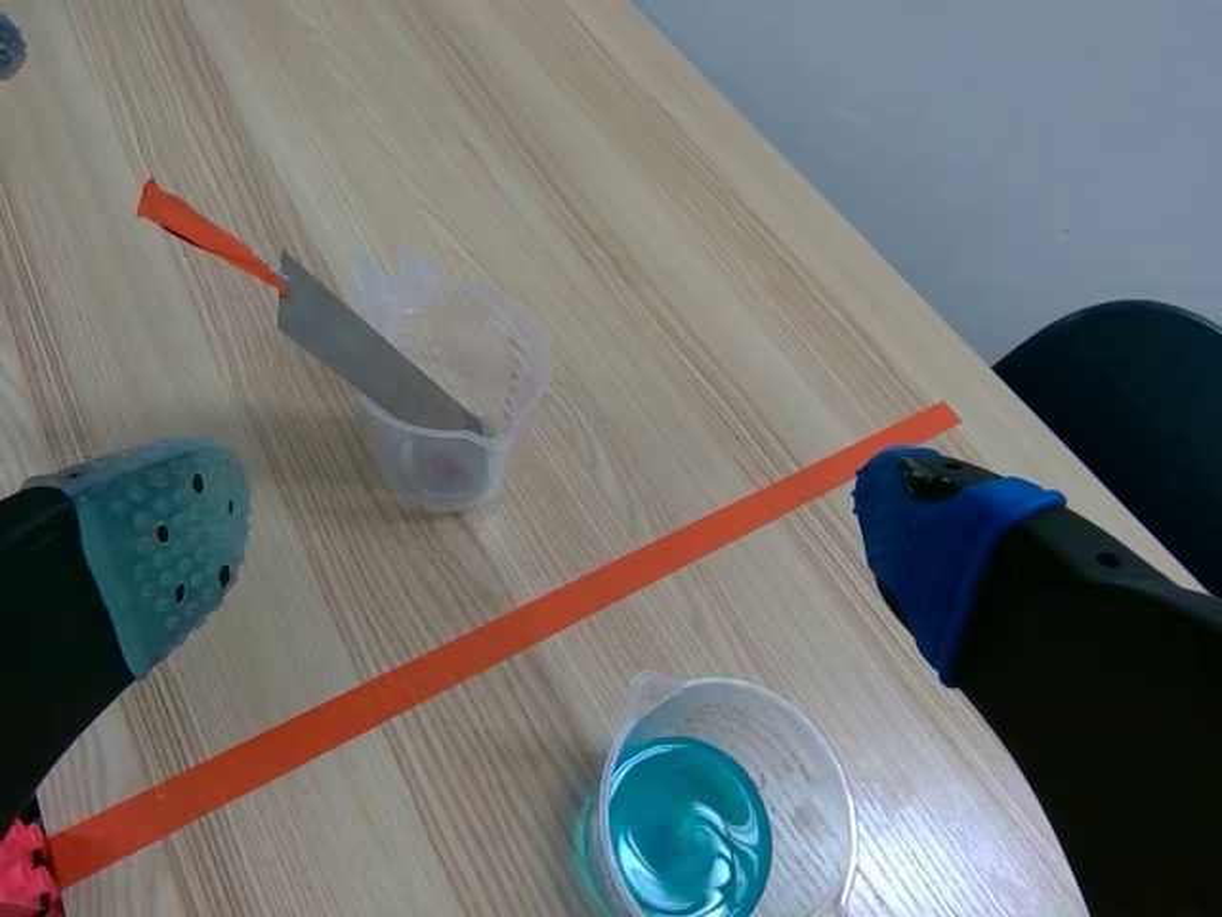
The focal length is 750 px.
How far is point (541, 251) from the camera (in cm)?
51.4
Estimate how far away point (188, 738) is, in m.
0.308
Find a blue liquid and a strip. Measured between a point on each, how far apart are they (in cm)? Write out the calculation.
Blue liquid: at (690, 830), depth ≈ 32.2 cm
Strip: at (167, 807), depth ≈ 29.3 cm
Offset in the image plane ≈ 21.2 cm
Depth offset = 32.2 - 29.3 = 2.9 cm
Total distance = √(offset in the image plane² + depth offset²) = √(21.2² + 2.9²) = 21.4 cm
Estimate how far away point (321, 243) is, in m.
0.472
